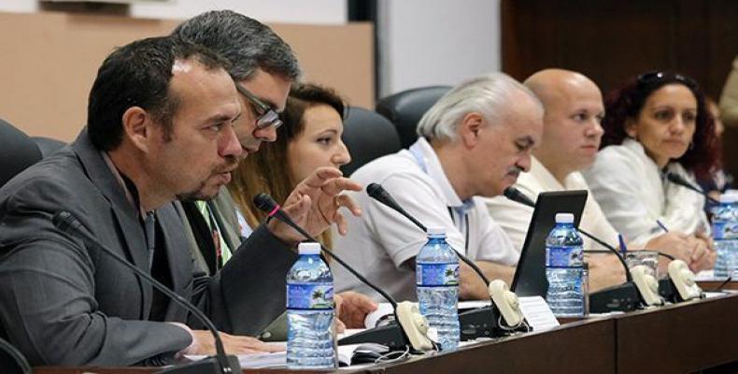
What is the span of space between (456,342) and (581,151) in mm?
3998

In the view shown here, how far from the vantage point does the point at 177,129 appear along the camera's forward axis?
475cm

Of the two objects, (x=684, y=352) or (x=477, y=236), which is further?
(x=477, y=236)

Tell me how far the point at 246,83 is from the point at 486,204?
2.74m

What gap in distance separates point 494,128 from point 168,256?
258cm

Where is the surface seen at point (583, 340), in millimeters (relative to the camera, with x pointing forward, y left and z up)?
(5409, -424, -304)

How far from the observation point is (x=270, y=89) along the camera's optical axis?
5783mm

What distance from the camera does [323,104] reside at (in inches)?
278

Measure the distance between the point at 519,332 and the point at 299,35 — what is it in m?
4.86

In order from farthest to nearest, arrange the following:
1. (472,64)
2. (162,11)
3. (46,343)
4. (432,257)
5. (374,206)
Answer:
(472,64) > (162,11) > (374,206) > (432,257) > (46,343)

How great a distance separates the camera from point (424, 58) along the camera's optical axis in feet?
39.1

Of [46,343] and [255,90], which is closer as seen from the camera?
[46,343]

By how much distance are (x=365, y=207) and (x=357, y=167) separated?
0.83m

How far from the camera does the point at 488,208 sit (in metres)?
8.40

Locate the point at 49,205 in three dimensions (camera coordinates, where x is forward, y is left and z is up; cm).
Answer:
(444, 52, -3)

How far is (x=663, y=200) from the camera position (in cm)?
994

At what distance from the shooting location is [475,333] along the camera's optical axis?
5.15 m

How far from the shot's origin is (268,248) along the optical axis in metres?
5.29

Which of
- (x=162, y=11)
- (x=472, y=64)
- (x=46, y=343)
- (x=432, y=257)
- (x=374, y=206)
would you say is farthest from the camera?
(x=472, y=64)

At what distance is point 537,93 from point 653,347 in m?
3.10

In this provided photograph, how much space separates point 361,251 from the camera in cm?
722

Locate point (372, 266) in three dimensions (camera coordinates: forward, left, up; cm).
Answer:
(719, -1, -21)

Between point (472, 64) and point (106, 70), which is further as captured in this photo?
point (472, 64)
